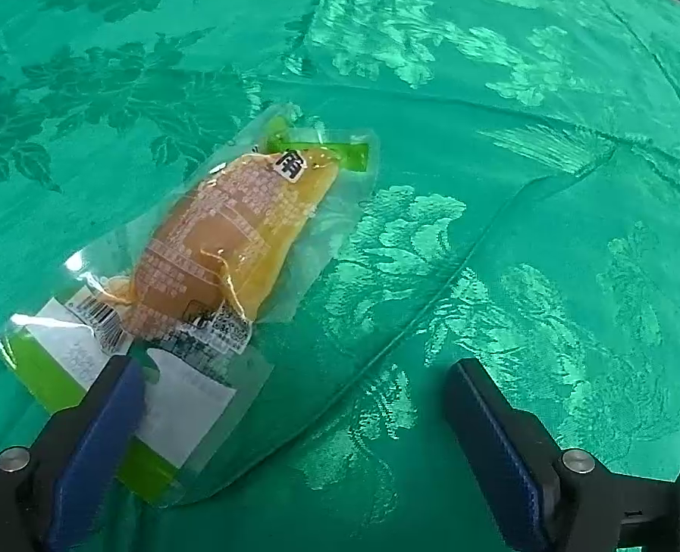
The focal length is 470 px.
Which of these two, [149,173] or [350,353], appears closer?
[350,353]

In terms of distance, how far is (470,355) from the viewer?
0.13 metres

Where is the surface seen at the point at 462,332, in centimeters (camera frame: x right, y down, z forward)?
(3.6, 1.7, 13.3)

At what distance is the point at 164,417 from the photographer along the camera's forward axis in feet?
0.36

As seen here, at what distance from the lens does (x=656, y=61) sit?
10.34 inches

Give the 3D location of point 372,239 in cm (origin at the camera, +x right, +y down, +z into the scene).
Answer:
(1.0, -1.2, 15.0)

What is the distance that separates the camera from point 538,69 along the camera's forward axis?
0.739ft

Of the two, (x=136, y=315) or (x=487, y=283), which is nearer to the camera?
(x=136, y=315)

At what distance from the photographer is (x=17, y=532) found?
0.05 metres

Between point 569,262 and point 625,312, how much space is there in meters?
0.03

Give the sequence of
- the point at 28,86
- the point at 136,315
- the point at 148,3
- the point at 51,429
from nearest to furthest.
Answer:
the point at 51,429 < the point at 136,315 < the point at 28,86 < the point at 148,3

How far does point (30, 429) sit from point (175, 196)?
0.303ft

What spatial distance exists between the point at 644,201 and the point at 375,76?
0.14 m

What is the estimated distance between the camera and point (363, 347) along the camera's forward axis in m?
0.13

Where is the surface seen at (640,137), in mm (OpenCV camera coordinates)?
(159, -68, 200)

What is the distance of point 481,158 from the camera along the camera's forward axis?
0.578 feet

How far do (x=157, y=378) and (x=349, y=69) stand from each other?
0.16 meters

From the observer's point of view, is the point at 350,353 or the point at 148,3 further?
the point at 148,3

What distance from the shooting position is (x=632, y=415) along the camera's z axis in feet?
0.40

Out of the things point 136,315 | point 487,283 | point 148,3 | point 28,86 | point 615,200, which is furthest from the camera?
point 148,3

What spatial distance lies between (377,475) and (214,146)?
5.14 inches

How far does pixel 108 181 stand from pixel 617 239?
196 millimetres

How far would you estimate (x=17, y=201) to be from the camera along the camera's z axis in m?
0.15
